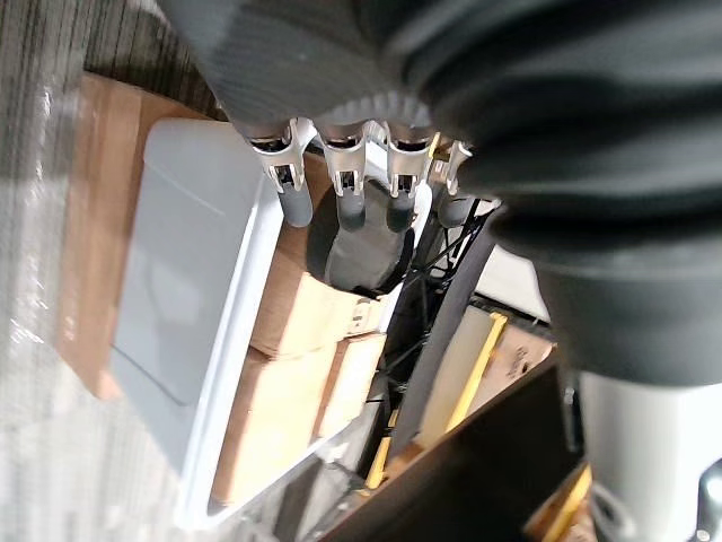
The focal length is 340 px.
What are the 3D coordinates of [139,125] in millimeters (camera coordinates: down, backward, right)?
(-224, -493, -337)

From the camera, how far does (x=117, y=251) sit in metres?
0.537

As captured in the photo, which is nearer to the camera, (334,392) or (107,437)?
(334,392)

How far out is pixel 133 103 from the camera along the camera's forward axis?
49.1 cm

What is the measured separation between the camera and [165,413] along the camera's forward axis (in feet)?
1.591

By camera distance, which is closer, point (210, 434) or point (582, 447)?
point (582, 447)

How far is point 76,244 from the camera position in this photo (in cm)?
58.6

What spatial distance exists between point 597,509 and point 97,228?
707 mm

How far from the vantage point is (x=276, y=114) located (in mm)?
94

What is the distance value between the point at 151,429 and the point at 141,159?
40.0 cm

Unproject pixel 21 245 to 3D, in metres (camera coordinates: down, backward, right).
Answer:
(-0.059, -0.568, -0.591)

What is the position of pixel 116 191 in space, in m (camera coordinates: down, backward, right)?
(-0.138, -0.525, -0.394)

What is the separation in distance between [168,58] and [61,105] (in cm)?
20.8

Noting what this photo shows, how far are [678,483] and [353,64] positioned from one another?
0.101 meters

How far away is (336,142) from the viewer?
124 mm

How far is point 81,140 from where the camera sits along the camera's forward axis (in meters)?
0.551

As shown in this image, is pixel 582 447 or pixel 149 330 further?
pixel 149 330

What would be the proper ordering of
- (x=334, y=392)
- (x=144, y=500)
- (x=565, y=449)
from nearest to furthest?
(x=565, y=449), (x=334, y=392), (x=144, y=500)

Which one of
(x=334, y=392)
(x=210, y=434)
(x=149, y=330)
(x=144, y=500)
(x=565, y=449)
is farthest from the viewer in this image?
(x=144, y=500)

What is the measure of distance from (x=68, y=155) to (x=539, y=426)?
0.776 m

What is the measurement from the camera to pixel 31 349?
638 mm

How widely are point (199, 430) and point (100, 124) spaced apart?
48.6 centimetres

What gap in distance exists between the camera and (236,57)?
0.073 m
